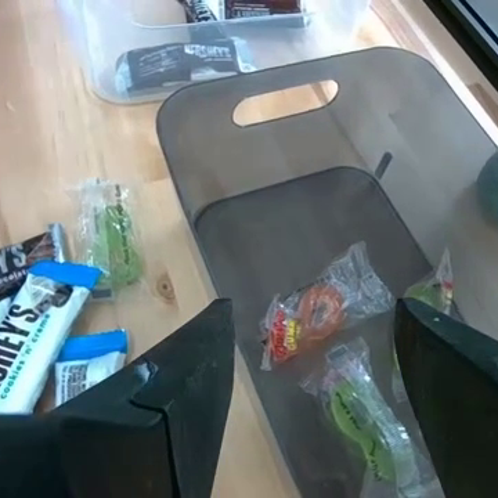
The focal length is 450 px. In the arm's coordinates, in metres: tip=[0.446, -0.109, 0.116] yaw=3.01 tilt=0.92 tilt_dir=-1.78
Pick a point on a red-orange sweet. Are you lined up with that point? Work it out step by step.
Red-orange sweet: pixel (311, 317)
Where the gripper would land, going straight down: (282, 418)
Gap right in the image: about 0.013 m
Gap up in the image: about 0.044 m
Image right, in the arm's axes = (cos(yaw), sin(yaw)) = (cos(3.01), sin(3.01)) = (-0.991, 0.131)
Image up, in the arm's axes = (-sin(yaw), cos(yaw)) = (-0.131, -0.991)
Move = gap right * image right + gap up * image up = 0.013 * (-0.991, 0.131) + 0.044 * (-0.131, -0.991) = (-0.019, -0.042) m
New position = tip + move = (0.446, -0.109) + (-0.019, -0.042) = (0.427, -0.151) m
Distance to move = sqrt((-0.019)^2 + (-0.042)^2) = 0.046 m
Lined up (within 0.02 m)? 0.046 >= 0.02, so no
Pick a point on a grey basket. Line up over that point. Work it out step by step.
Grey basket: pixel (397, 208)
Where the gripper would land, going straight down: (282, 418)
Gap right in the image: about 0.069 m
Gap up in the image: about 0.121 m
Image right, in the arm's axes = (cos(yaw), sin(yaw)) = (cos(3.01), sin(3.01)) = (-0.991, 0.131)
Image up, in the arm's axes = (-sin(yaw), cos(yaw)) = (-0.131, -0.991)
Move = gap right * image right + gap up * image up = 0.069 * (-0.991, 0.131) + 0.121 * (-0.131, -0.991) = (-0.084, -0.111) m
New position = tip + move = (0.446, -0.109) + (-0.084, -0.111) = (0.362, -0.220) m
Distance to move = sqrt((-0.084)^2 + (-0.111)^2) = 0.139 m
Lined up to begin with (within 0.02 m)? 0.139 >= 0.02, so no
